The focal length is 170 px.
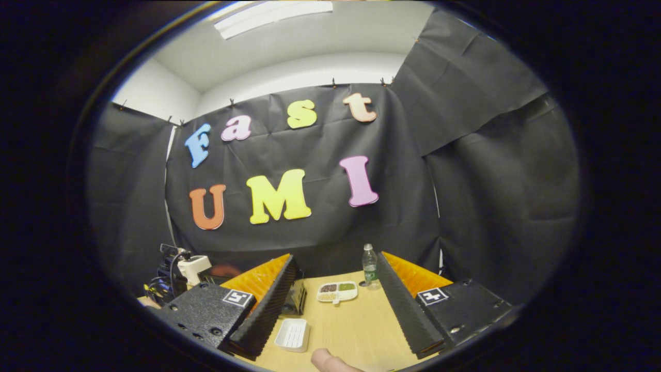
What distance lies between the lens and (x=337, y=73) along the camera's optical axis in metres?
1.218

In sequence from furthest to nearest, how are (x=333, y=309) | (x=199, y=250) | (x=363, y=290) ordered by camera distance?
(x=199, y=250)
(x=363, y=290)
(x=333, y=309)

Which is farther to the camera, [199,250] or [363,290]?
[199,250]

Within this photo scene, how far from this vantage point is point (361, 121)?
1.004 m

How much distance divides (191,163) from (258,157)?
60.3 centimetres

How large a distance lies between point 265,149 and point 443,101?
42.18 inches

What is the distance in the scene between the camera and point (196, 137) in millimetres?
922

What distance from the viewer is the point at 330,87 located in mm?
1090

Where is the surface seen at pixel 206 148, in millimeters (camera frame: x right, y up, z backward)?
(-928, 349, -933)

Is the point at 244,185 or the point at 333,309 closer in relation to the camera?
the point at 333,309

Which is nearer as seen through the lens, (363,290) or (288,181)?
(363,290)

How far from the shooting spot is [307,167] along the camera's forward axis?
953mm

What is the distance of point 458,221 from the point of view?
26.70 inches

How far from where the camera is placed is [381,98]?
104.0 centimetres

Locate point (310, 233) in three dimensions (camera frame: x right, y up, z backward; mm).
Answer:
(-115, -265, -861)

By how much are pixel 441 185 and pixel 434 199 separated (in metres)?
0.150

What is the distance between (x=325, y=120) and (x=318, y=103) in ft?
0.638

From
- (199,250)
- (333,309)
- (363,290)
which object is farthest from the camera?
(199,250)

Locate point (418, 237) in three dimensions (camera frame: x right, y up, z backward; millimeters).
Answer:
(521, -326, -869)

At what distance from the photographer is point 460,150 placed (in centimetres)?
58.3

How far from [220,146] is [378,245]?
1.260m

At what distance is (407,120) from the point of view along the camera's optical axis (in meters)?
0.989

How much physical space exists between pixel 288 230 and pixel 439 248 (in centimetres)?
95.9
